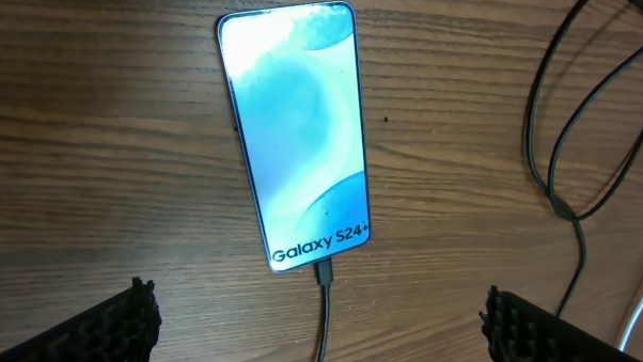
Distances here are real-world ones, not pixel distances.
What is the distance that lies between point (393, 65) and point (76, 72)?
0.172 m

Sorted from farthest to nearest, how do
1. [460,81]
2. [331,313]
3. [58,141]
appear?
[331,313]
[460,81]
[58,141]

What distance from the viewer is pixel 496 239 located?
1.051 feet

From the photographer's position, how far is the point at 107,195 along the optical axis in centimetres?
18.4

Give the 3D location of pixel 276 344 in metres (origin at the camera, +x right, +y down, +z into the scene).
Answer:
(-0.034, 0.124, 0.263)

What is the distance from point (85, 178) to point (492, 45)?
0.884ft

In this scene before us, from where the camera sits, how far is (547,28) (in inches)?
10.13

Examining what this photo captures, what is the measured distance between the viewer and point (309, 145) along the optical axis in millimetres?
209

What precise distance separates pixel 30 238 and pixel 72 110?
71 millimetres

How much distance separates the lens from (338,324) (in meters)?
0.280

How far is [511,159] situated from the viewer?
29.1 centimetres

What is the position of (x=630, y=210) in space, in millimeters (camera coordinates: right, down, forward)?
(361, 35, 397)

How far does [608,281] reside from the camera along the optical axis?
17.12 inches

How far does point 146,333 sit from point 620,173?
1.485 feet

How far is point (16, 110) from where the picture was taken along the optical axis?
15.8 centimetres

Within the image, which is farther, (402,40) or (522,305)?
(402,40)

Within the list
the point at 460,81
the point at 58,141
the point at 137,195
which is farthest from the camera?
the point at 460,81

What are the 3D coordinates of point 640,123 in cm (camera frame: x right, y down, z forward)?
(32.2, -5.8, 34.4)

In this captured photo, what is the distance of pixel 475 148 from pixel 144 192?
0.235 m

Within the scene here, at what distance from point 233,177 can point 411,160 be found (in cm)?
12.7

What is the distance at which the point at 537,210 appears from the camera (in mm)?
329

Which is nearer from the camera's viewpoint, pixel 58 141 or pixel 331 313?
pixel 58 141

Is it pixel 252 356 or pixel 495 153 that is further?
pixel 495 153
